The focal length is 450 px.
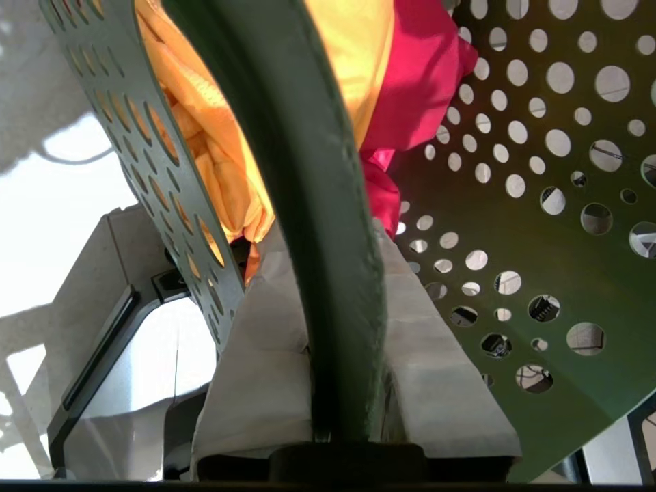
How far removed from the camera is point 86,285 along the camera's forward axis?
1.841 ft

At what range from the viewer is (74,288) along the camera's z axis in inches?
21.81

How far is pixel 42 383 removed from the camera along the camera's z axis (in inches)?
21.43

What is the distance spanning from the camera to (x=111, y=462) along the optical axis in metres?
0.374

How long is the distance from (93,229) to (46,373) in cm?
20.0

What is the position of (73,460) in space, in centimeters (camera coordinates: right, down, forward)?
(-22.2, 18.8, 36.2)

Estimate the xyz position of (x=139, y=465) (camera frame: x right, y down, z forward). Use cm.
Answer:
(-17.2, 20.0, 38.5)

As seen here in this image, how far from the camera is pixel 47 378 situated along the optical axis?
21.53 inches

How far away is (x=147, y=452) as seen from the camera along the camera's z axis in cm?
38.4

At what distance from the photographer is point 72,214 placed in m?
0.542

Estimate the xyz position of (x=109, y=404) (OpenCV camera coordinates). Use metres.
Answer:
(-0.188, 0.136, 0.361)

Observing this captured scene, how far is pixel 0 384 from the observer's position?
1.701ft

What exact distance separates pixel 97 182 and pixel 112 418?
12.67 inches

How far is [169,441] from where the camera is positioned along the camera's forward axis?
39.0 cm
